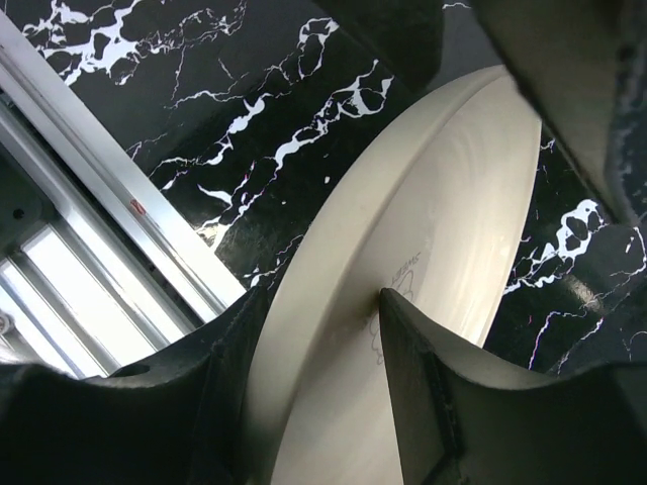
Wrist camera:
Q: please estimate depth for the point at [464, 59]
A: 25.7 centimeters
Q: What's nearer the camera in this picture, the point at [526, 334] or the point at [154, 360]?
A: the point at [154, 360]
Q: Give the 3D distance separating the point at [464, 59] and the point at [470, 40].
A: 1.4 centimeters
